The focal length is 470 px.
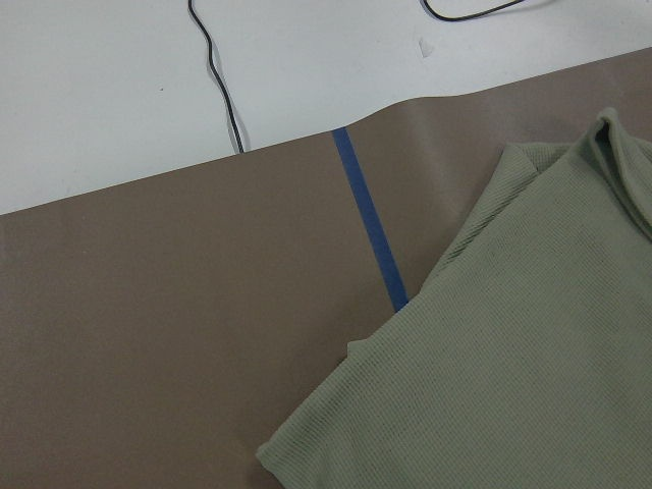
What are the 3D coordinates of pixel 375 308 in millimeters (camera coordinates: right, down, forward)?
(29, 37, 285)

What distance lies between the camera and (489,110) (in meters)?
0.334

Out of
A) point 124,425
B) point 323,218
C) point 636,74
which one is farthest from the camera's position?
point 636,74

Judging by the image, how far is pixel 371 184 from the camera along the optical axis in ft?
1.033

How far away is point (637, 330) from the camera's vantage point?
0.272 metres

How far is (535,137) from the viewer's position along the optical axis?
1.067 feet

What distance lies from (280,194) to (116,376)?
0.149m

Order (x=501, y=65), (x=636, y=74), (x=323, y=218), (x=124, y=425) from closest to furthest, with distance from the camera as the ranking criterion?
(x=124, y=425) → (x=323, y=218) → (x=636, y=74) → (x=501, y=65)

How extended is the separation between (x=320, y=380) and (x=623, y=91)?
29.3cm

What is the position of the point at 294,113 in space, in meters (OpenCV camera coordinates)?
(-0.031, -0.132, 0.467)

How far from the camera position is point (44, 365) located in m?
0.280

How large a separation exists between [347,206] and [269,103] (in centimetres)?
21.3

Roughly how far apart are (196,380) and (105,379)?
53 millimetres

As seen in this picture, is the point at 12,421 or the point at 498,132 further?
the point at 498,132

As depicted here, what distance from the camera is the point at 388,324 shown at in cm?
27.4

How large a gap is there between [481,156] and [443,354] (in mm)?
137

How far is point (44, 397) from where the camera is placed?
27.3 centimetres

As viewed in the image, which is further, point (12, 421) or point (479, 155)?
point (479, 155)

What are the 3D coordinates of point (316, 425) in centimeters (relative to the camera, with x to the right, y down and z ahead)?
(-0.6, 9.8, 26.0)

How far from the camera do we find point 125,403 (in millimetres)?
270

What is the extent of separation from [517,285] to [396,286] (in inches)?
2.81

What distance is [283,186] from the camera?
0.318 metres

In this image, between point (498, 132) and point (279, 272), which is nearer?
point (279, 272)
